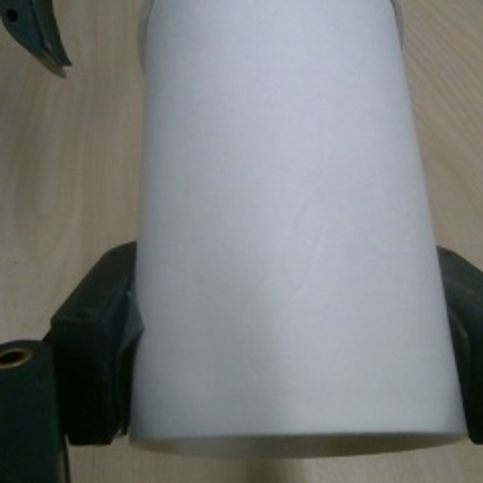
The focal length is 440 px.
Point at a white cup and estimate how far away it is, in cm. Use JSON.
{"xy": [294, 220], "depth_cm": 6.7}
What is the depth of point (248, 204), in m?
0.07
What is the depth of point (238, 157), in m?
0.07
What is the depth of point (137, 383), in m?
0.07
